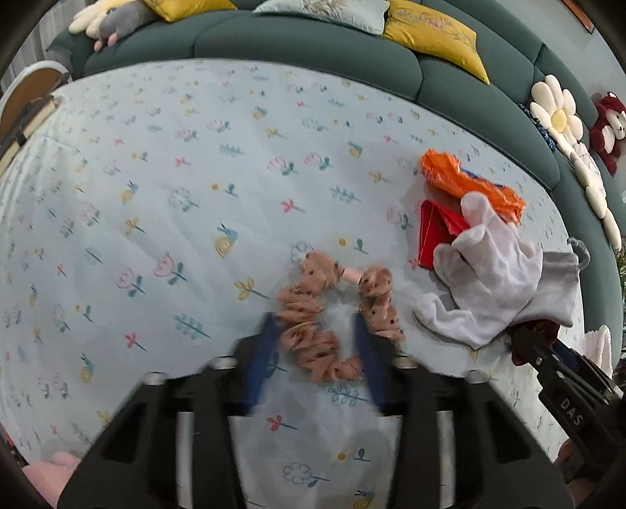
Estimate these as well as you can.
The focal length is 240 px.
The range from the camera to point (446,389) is 6.6 centimetres.
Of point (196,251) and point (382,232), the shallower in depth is point (196,251).
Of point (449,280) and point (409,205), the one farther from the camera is point (409,205).
